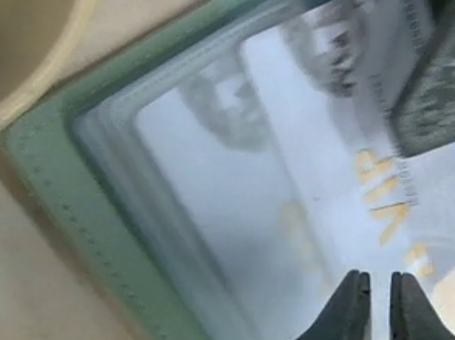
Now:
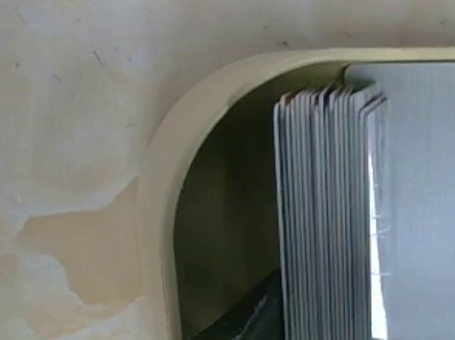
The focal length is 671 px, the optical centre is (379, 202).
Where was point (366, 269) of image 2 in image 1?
out of view
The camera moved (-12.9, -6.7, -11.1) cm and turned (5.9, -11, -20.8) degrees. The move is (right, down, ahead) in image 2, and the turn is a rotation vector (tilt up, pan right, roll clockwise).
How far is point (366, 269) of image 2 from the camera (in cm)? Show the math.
In image 1: out of view, so can't triangulate
Estimated depth ≈ 13.1 cm
